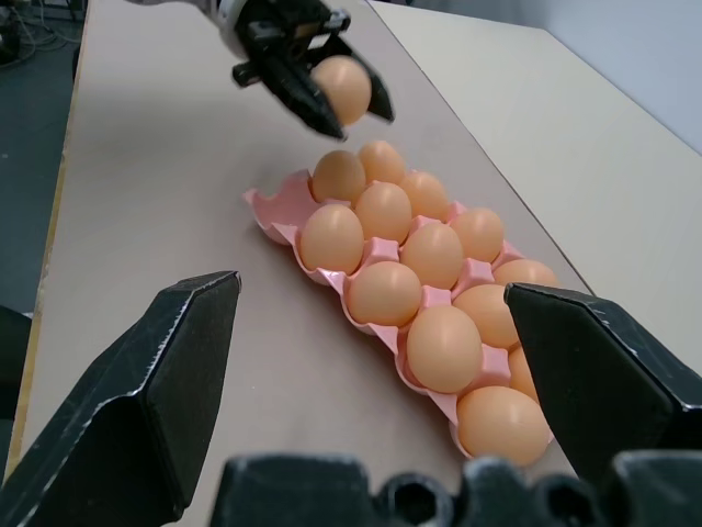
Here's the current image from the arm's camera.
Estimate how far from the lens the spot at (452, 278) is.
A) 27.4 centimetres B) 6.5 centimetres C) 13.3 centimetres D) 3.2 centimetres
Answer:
A)
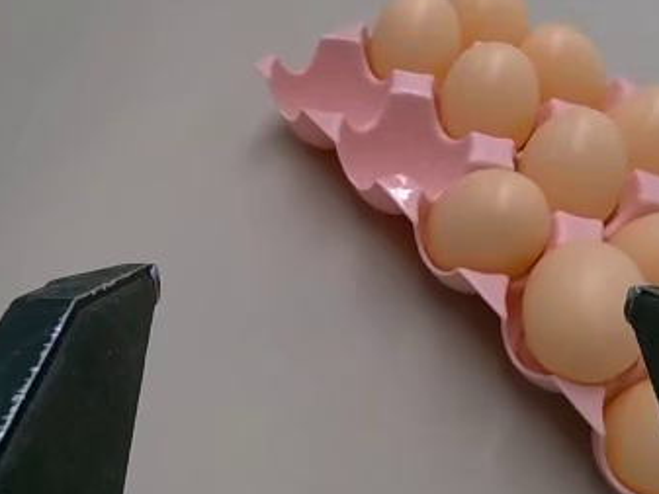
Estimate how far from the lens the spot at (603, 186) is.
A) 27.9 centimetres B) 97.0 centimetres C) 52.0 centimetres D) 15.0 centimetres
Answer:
A)
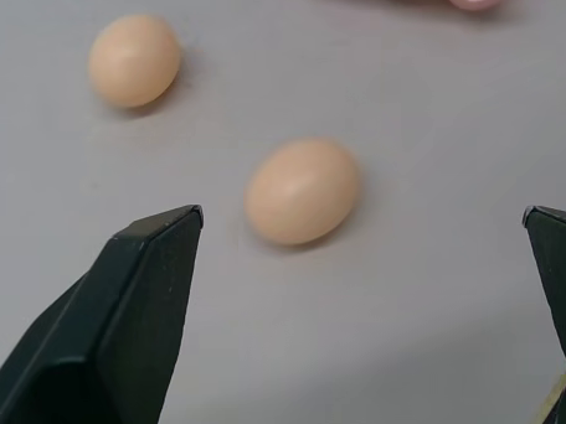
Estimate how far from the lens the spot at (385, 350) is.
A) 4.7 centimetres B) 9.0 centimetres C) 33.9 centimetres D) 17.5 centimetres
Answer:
D)
